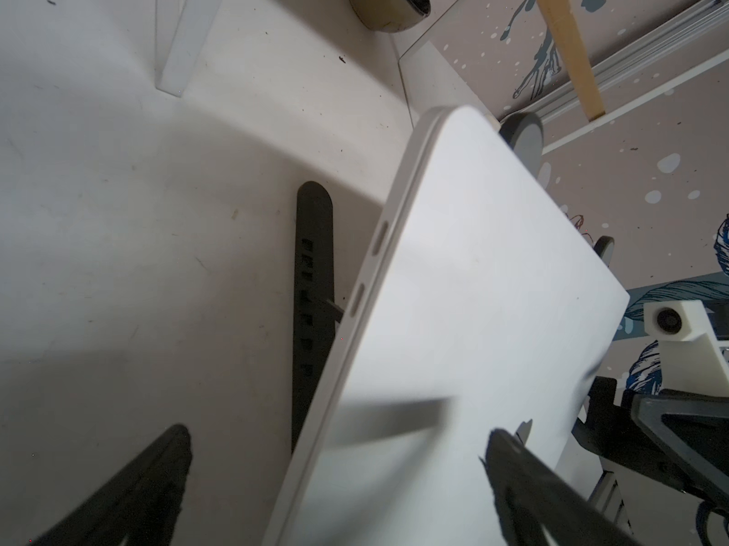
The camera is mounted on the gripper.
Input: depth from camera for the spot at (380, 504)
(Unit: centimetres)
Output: 10.4 cm
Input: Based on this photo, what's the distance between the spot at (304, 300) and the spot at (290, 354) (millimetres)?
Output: 31 mm
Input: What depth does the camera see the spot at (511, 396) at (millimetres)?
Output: 149 mm
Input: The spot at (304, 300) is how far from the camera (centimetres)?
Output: 18.4 cm
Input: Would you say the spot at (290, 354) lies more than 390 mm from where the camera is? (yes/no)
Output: no
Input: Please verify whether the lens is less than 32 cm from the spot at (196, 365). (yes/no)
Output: yes
